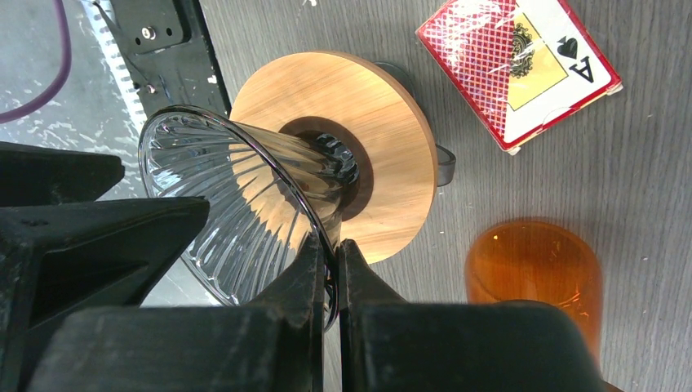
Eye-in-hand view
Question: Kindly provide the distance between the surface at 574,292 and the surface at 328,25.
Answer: ~25.8 centimetres.

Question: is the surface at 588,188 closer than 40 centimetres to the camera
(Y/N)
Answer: Y.

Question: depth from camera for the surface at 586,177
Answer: ~22.3 centimetres.

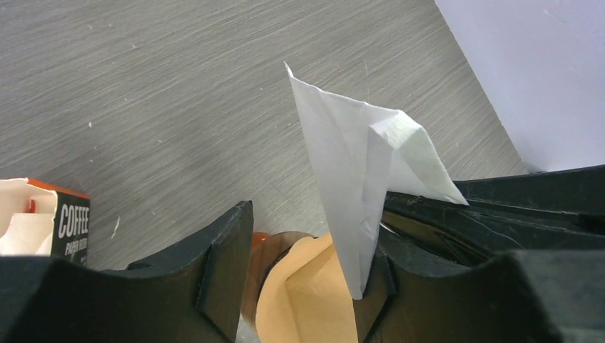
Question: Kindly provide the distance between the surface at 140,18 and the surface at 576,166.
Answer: ~80.7 centimetres.

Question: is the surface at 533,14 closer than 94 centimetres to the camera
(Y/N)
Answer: Y.

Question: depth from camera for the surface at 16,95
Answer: ~33.2 centimetres.

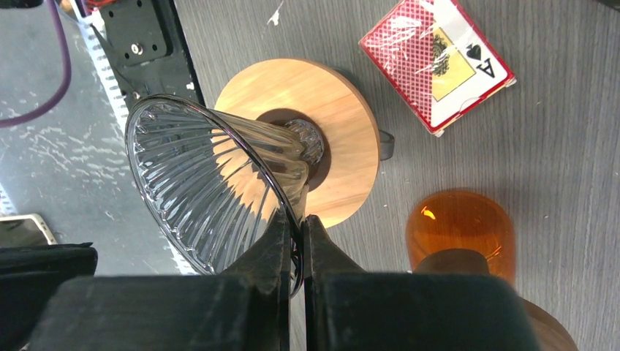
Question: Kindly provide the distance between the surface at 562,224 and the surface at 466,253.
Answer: ~11.5 centimetres.

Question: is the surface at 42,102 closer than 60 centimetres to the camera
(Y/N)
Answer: Y.

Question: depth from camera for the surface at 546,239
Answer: ~26.8 centimetres.

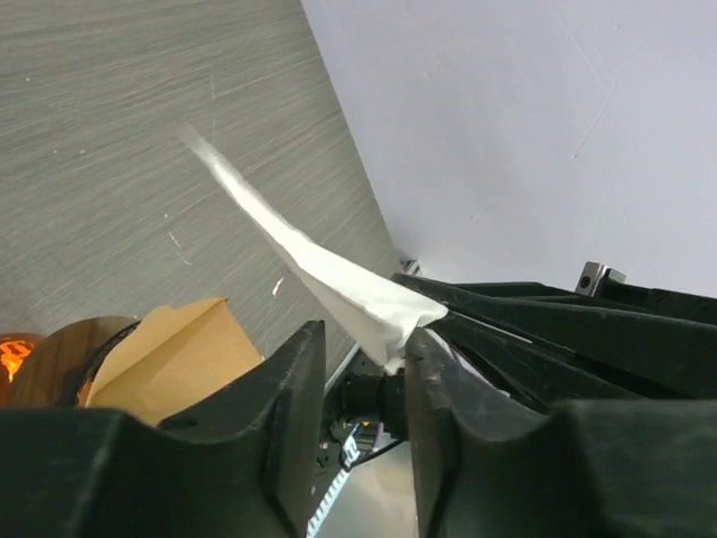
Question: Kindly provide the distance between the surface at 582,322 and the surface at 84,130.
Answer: ~43.0 centimetres.

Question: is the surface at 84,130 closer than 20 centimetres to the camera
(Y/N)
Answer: N.

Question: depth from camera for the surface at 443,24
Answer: ~65.7 centimetres.

